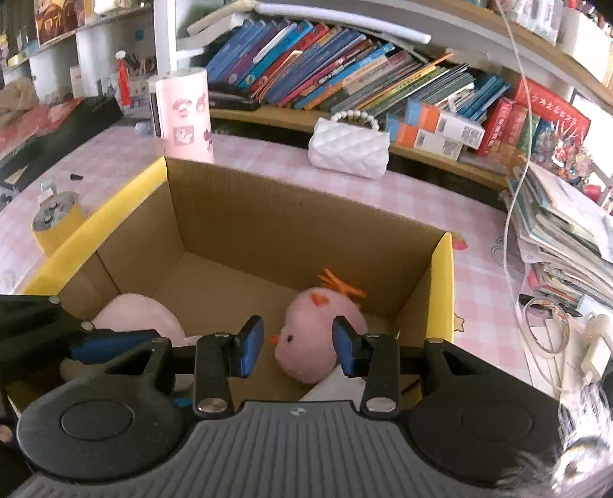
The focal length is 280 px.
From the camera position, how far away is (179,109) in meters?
0.303

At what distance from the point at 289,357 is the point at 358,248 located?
9.5cm

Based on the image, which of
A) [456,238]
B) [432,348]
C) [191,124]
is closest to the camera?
[432,348]

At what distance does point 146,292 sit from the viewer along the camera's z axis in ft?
0.821

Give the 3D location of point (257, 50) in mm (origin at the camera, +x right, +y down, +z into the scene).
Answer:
(-74, -400, 459)

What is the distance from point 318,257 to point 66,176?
52.2 centimetres

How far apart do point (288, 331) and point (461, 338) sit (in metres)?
0.183

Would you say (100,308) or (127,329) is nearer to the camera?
(127,329)

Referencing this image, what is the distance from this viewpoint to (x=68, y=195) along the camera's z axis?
11.86 inches

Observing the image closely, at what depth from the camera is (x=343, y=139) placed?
411mm

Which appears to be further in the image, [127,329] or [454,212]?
[454,212]

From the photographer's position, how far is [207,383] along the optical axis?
0.064 m

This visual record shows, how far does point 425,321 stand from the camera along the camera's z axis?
16.0cm

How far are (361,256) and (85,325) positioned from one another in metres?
0.192

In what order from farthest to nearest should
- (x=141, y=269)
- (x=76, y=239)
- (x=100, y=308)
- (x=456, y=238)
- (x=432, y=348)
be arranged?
1. (x=456, y=238)
2. (x=141, y=269)
3. (x=100, y=308)
4. (x=76, y=239)
5. (x=432, y=348)

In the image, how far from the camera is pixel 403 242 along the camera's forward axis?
0.195 m

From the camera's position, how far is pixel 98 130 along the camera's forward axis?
543 millimetres

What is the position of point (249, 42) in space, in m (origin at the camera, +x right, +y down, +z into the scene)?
(-0.090, -0.419, 0.451)

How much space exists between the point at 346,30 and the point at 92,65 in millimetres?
753

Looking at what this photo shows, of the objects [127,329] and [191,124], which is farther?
[191,124]

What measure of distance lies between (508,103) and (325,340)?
541 millimetres

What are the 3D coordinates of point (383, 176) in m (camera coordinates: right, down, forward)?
(0.146, -0.128, 0.446)

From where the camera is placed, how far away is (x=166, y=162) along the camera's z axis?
0.220m
